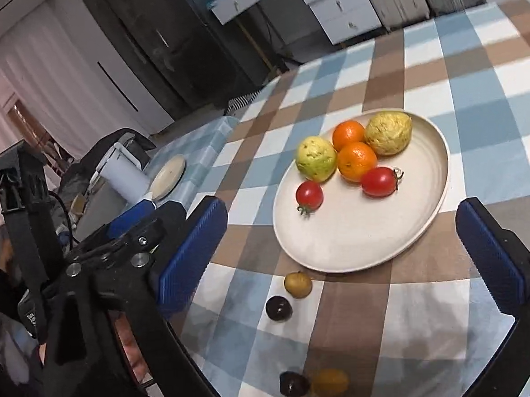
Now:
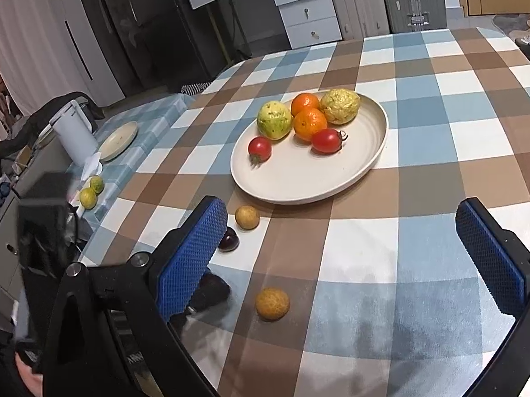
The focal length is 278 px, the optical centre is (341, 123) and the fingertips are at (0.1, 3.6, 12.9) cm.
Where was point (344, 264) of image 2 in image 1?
[410, 336]
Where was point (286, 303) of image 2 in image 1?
[345, 383]
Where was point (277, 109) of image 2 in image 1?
[316, 148]
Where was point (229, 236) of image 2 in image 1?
[282, 306]
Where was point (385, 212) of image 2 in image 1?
[454, 272]
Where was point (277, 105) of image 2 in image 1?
[315, 143]
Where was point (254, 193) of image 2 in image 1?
[302, 261]
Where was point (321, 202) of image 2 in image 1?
[379, 266]
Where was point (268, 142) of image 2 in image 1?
[316, 186]
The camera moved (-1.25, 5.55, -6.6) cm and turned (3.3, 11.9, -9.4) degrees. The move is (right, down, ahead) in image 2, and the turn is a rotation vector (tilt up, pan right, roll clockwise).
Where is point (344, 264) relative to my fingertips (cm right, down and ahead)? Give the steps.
Match in image 1: (410, 336)
Lens distortion: too large to triangulate
Depth ≈ 22.4 cm
Right of the camera ≈ 0.3 cm
Down from the camera ≈ 12.5 cm
From the fingertips = (right, down, depth) − fingertips = (0.3, 12.5, 22.4) − (0.1, 3.6, 12.9) = (0.2, 8.9, 9.5) cm
Is that point where the fingertips would close? no
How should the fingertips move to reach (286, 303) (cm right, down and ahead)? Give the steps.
Match in image 1: (345, 383)
Lens distortion: too large to triangulate
Depth ≈ 19.1 cm
Right of the camera ≈ -4.5 cm
Down from the camera ≈ 14.8 cm
From the fingertips = (right, down, depth) − fingertips = (-4.5, 14.8, 19.1) − (0.1, 3.6, 12.9) = (-4.6, 11.2, 6.2) cm
Is that point where the fingertips would close? no
